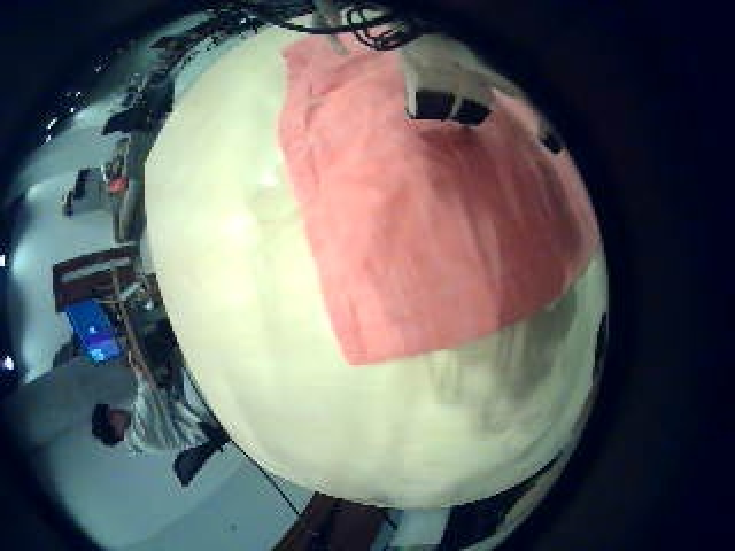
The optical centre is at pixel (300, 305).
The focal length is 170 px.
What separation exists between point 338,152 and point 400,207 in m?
0.042

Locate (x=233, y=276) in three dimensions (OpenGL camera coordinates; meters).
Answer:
(-0.060, 0.026, -0.146)

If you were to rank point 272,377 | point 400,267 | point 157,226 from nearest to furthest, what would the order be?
point 400,267, point 272,377, point 157,226

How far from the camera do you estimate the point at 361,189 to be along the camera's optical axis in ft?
0.217

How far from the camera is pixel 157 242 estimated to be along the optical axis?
234 millimetres

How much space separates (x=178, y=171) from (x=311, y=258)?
230 mm

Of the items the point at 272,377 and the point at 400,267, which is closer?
the point at 400,267

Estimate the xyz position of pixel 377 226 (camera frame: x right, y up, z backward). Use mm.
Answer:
(34, 35, -67)

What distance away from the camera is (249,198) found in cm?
11.3

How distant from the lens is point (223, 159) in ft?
0.375

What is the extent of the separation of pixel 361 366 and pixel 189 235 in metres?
0.216

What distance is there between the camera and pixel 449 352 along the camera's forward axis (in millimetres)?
76

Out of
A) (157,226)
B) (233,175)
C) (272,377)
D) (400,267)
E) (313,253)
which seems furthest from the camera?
(157,226)

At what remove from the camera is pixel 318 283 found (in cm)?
10.6

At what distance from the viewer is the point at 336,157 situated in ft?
0.220

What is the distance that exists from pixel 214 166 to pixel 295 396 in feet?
0.757

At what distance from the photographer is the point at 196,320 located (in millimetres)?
212

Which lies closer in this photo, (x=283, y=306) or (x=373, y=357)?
(x=373, y=357)

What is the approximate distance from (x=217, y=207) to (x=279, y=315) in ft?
0.372

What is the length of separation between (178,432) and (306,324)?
4.199 ft

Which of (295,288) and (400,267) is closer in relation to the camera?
(400,267)

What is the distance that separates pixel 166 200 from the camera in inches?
7.33

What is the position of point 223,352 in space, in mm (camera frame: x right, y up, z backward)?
(-93, -57, -195)
